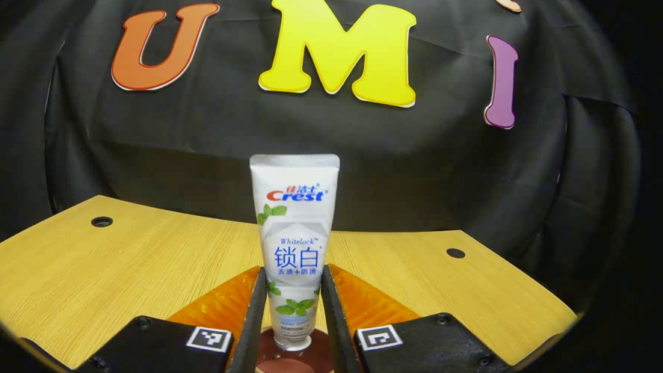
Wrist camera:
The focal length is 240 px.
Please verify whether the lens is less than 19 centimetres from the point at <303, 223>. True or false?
true

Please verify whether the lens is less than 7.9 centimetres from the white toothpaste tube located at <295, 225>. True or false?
false

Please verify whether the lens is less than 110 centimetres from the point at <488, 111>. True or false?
true

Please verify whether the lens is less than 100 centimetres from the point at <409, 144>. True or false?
true

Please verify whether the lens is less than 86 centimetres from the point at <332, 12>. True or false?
true

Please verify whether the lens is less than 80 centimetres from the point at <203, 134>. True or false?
true

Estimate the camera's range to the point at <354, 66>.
43.9 centimetres

